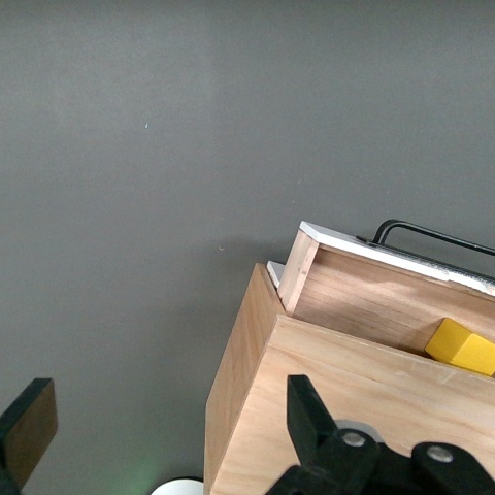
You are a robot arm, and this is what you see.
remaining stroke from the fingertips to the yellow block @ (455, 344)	25.6 cm
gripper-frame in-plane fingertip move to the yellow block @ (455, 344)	right: 28.5 cm; down: 6.0 cm
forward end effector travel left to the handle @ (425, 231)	26.2 cm
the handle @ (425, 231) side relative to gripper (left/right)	right
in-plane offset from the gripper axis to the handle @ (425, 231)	right: 25.0 cm; up: 6.1 cm
